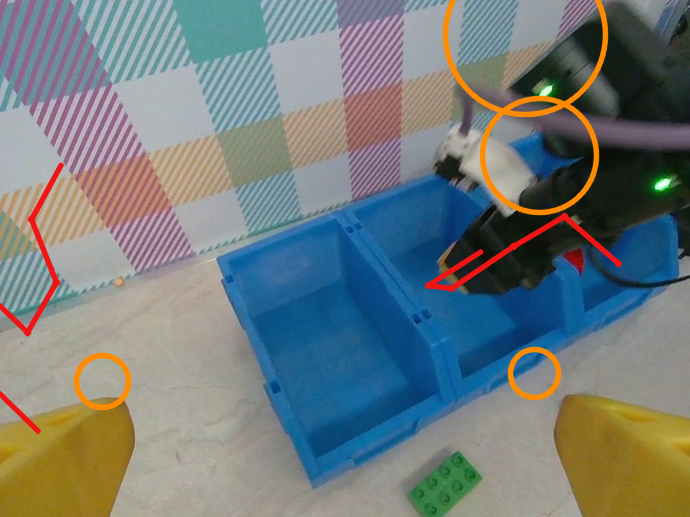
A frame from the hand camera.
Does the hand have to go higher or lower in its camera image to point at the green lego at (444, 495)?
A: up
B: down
B
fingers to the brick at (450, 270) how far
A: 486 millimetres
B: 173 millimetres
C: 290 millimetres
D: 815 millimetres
C
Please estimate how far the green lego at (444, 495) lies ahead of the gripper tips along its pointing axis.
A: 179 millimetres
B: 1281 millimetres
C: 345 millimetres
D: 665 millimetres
A
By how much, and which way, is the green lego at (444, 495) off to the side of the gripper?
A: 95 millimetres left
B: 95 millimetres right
B
